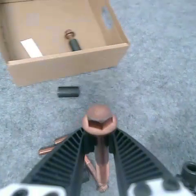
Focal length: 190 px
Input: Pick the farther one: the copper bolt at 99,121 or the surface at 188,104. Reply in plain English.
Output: Out of the copper bolt at 99,121 and the surface at 188,104, the one further from the camera is the surface at 188,104.
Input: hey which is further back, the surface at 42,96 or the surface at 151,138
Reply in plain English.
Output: For the surface at 42,96 versus the surface at 151,138, the deeper object is the surface at 151,138.
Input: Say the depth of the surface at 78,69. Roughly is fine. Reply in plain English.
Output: The image puts the surface at 78,69 at a depth of 11 inches.
